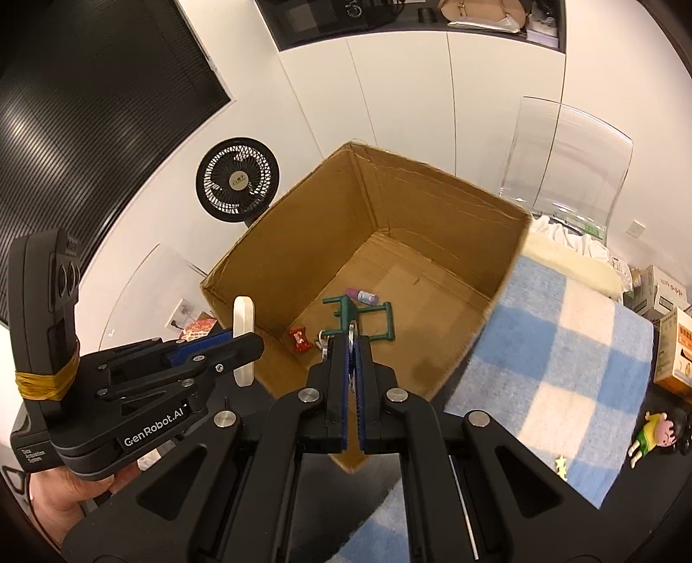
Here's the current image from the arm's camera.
1. Give an estimate of the distance between the point at 360,196 and the blue-and-white checked blanket at 562,329. Use mm.
~416 millimetres
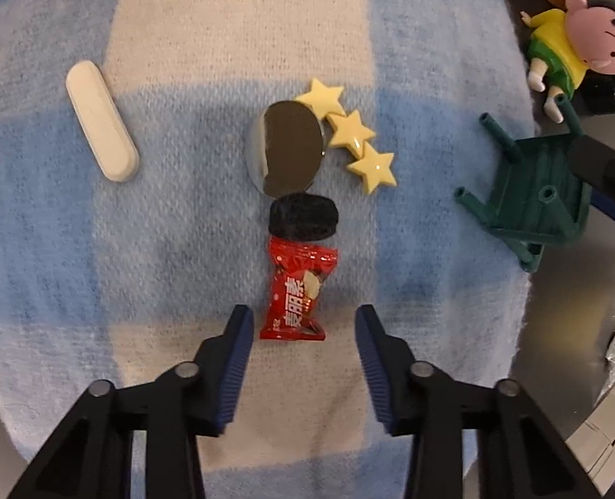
2. Give an estimate of the distance between the white oblong bar at 101,119 and the red candy wrapper at 297,293. Use mm.
~109 millimetres
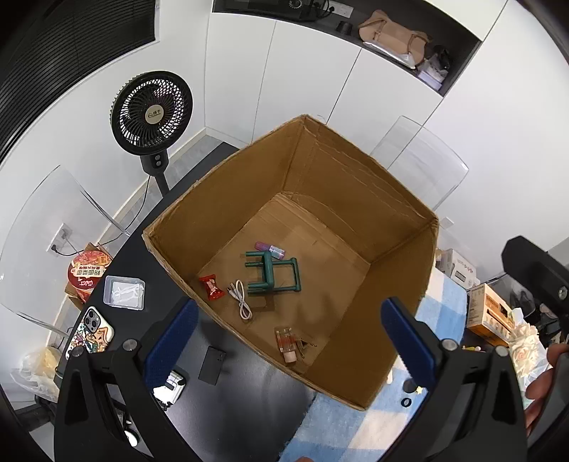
3. Give an estimate of the distance between the red sweet wrapper at 212,287 and the black card at 212,364. Use mm.
~138 millimetres
